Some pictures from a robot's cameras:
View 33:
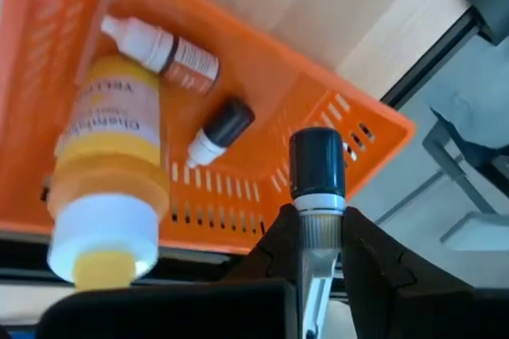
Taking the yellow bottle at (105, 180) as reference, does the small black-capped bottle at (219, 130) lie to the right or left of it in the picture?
right
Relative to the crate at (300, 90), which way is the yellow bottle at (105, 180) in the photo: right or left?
left
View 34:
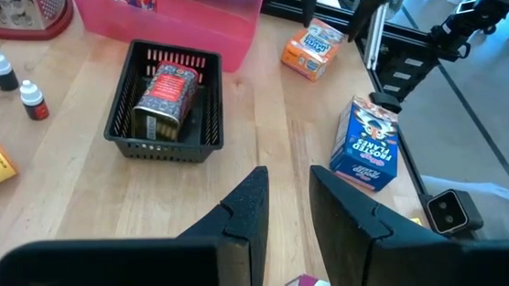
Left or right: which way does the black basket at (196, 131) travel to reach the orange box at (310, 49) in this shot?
right
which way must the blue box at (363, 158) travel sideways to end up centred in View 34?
left
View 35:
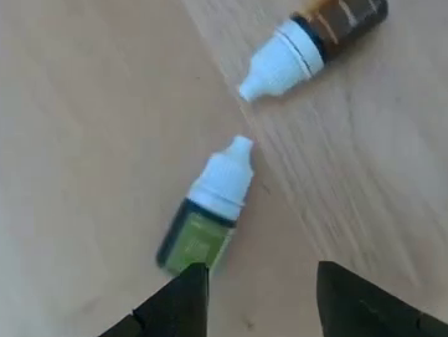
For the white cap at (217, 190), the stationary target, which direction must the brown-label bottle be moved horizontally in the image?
left
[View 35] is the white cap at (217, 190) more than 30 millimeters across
nope
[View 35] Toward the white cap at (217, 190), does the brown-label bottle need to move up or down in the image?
down
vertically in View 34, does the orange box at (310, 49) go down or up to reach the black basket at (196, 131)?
down
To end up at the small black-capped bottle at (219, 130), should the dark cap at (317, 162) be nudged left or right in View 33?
left
